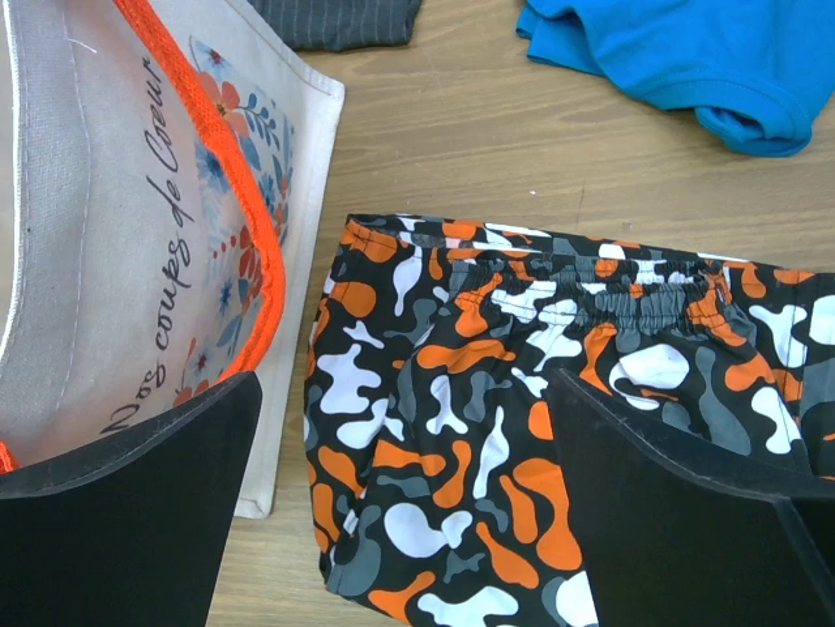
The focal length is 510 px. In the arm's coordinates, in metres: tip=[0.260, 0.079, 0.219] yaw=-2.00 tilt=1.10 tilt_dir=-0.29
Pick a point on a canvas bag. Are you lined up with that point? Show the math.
Canvas bag: pixel (172, 156)
Spot straight below the gripper: (486, 405)
Offset right in the image ≈ -0.113 m
Offset up in the image ≈ 0.105 m
Image right, in the arm's axes = (cos(yaw), sin(yaw)) = (cos(-2.00), sin(-2.00)) = (-0.416, -0.909)
Image up, in the arm's axes = (-sin(yaw), cos(yaw)) = (0.909, -0.416)
Move = offset right × image right + offset up × image up = -0.113 × (-0.416, -0.909) + 0.105 × (0.909, -0.416) = (0.142, 0.059) m
Goal = tip + move = (0.260, 0.079) + (0.142, 0.059) = (0.402, 0.138) m
Distance to move = √(0.142² + 0.059²) = 0.154 m
Lined up (within 0.02 m)? 0.154 ≥ 0.02, so no
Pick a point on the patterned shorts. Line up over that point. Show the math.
Patterned shorts: pixel (445, 320)
Spot straight below the gripper: (486, 405)
Offset right in the image ≈ -0.021 m
Offset up in the image ≈ 0.052 m
Image right, in the arm's axes = (cos(yaw), sin(yaw)) = (cos(-2.00), sin(-2.00)) = (-0.416, -0.909)
Image up, in the arm's axes = (-sin(yaw), cos(yaw)) = (0.909, -0.416)
Move = offset right × image right + offset up × image up = -0.021 × (-0.416, -0.909) + 0.052 × (0.909, -0.416) = (0.056, -0.003) m
Goal = tip + move = (0.260, 0.079) + (0.056, -0.003) = (0.316, 0.076) m
Distance to move = √(0.056² + (-0.003)²) = 0.056 m
Lined up before moving (within 0.02 m)? 0.056 ≥ 0.02, so no
